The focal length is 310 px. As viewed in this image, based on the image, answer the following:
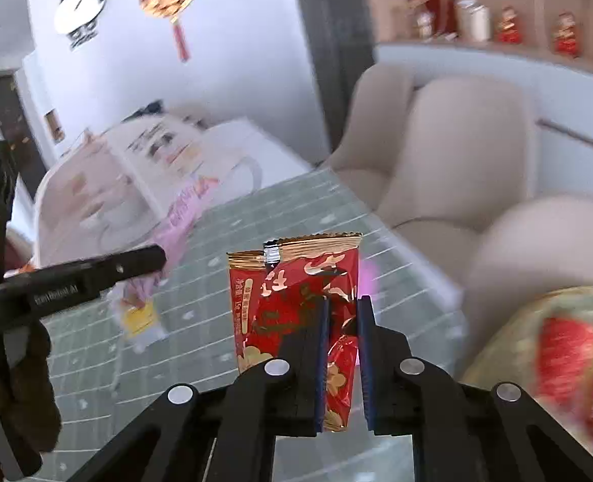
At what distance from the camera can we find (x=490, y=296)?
31.8 centimetres

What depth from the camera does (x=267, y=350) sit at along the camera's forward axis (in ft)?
0.401

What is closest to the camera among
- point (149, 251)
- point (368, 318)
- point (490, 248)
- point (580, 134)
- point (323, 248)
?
point (368, 318)

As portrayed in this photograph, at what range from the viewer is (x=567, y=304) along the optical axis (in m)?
0.229

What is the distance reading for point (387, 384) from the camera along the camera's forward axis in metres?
0.072

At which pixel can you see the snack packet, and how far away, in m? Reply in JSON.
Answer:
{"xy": [297, 294], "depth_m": 0.124}

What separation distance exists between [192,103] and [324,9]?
104.0 cm

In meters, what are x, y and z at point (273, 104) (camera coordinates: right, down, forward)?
(-0.181, -0.959, 2.081)

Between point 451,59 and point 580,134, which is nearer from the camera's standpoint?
point 580,134

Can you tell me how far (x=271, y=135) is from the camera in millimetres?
2205

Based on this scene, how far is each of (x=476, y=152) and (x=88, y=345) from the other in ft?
3.238

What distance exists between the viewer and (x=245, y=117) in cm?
206.9

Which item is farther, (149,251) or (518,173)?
(518,173)

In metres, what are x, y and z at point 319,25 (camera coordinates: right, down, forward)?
(0.095, -1.314, 1.594)

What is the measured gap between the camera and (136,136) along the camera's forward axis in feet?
2.126

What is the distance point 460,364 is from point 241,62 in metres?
2.118

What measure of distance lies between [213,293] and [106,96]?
1948 mm

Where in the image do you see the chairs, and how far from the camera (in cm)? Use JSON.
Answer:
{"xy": [462, 131], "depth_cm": 73.8}

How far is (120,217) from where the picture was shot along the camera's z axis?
0.712 m
